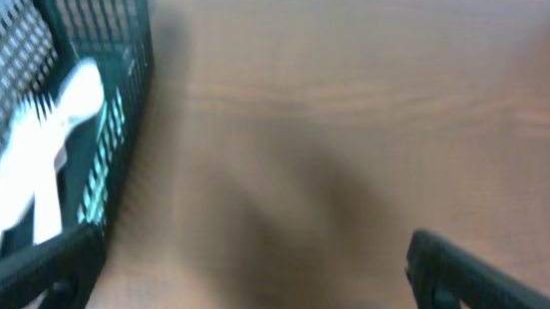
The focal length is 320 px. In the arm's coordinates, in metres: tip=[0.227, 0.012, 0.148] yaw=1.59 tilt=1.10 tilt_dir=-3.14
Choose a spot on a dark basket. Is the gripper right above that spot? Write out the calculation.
Dark basket: pixel (91, 1)
Spot straight below the gripper: below the image
Offset right in the image ≈ -0.162 m
Offset up in the image ≈ 0.269 m
Image right, in the arm's axes = (cos(yaw), sin(yaw)) = (cos(1.59), sin(1.59)) = (-0.019, 1.000)
Image up, in the arm's axes = (-sin(yaw), cos(yaw)) = (-1.000, -0.019)
Move = offset right * image right + offset up * image up = -0.162 * (-0.019, 1.000) + 0.269 * (-1.000, -0.019) = (-0.266, -0.167) m
Goal = tip + move = (0.227, 0.012) + (-0.266, -0.167) = (-0.039, -0.155) m
Length of the move = sqrt((-0.266)^2 + (-0.167)^2) = 0.314 m
Lined up (within 0.02 m)? 0.314 >= 0.02, so no
